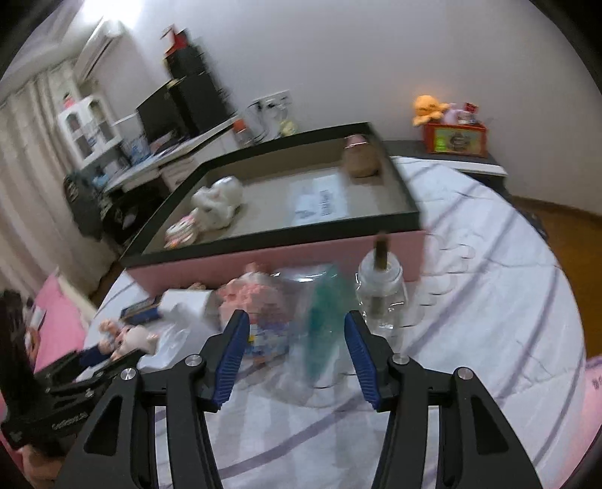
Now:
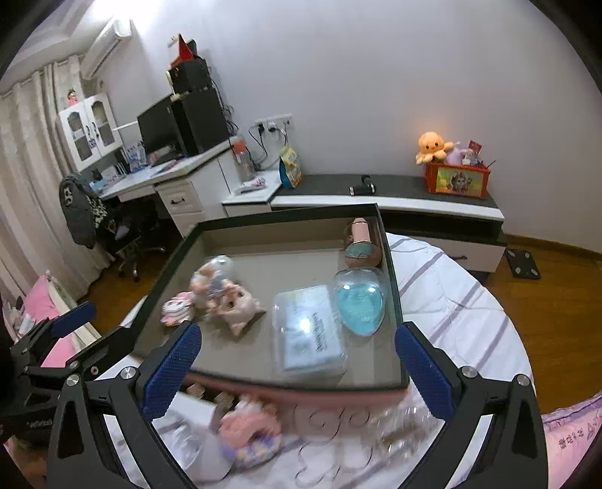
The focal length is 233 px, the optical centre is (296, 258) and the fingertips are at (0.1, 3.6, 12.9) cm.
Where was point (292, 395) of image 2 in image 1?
[300, 248]
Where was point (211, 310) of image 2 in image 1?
[215, 227]
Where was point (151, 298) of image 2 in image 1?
[155, 222]
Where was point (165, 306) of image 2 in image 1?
[169, 230]
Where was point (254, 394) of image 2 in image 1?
[261, 262]
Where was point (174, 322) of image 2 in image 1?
[177, 243]
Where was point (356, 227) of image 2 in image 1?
[351, 139]
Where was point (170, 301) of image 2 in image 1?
[174, 225]
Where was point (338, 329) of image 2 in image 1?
[343, 200]
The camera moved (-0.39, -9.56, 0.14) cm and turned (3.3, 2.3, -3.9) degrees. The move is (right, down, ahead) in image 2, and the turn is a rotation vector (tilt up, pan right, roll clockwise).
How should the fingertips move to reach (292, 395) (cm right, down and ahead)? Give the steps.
Same point in image 1: (300, 248)
Lens distortion: too large to triangulate
Depth ≈ 15.1 cm
Right of the camera ≈ -0.3 cm
Down from the camera ≈ 10.2 cm
From the fingertips = (right, down, depth) - fingertips = (-0.3, 10.2, 15.1) - (0.1, 3.6, 12.9) = (-0.4, 6.6, 2.2) cm
Would closing now pinch that exact spot? no
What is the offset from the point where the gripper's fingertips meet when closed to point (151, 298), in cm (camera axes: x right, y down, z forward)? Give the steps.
Same point in image 1: (155, 222)
Lens distortion: too large to triangulate
Depth ≈ 24.6 cm
Right of the camera ≈ -18.0 cm
Down from the camera ≈ 5.1 cm
From the fingertips = (right, down, depth) - fingertips = (-18.0, 5.1, 24.6) - (0.1, 3.6, 12.9) = (-18.1, 1.5, 11.7) cm
Would closing now pinch that exact spot? no
